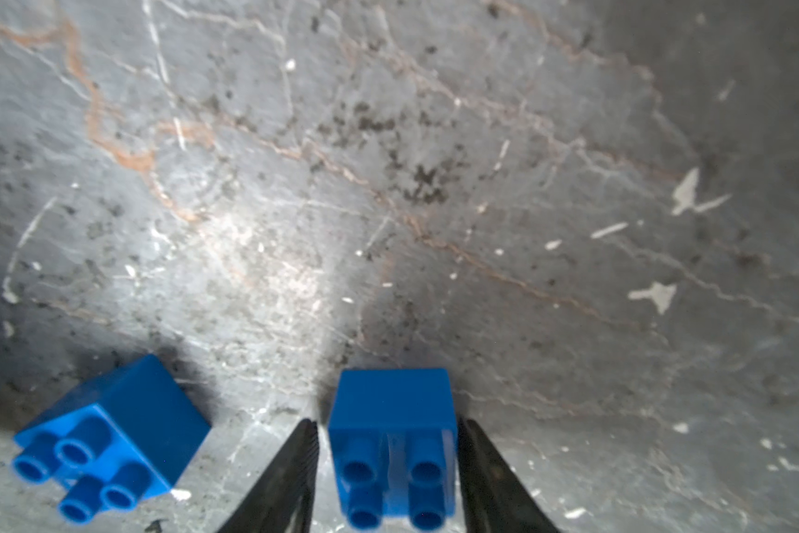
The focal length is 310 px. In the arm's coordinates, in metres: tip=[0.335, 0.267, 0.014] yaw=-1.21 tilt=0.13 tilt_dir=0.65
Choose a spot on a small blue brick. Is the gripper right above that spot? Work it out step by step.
Small blue brick: at (394, 421)
Where the gripper would land: (393, 433)
Gap right in the picture ≈ 0.000 m
Gap up in the picture ≈ 0.017 m
Picture right, in the arm's axes = (cos(yaw), sin(yaw)) = (cos(-1.21), sin(-1.21)) = (0.353, -0.936)
Picture up, in the arm's axes = (-sin(yaw), cos(yaw)) = (0.936, 0.353)
Move = gap right × picture right + gap up × picture up = 0.000 × (0.353, -0.936) + 0.017 × (0.936, 0.353) = (0.016, 0.006) m
Goal = tip + move = (0.335, 0.267) + (0.016, 0.006) = (0.351, 0.273) m
Length of the move = √(0.016² + 0.006²) = 0.017 m
Lined up (within 0.02 m)? 0.017 < 0.02, so yes
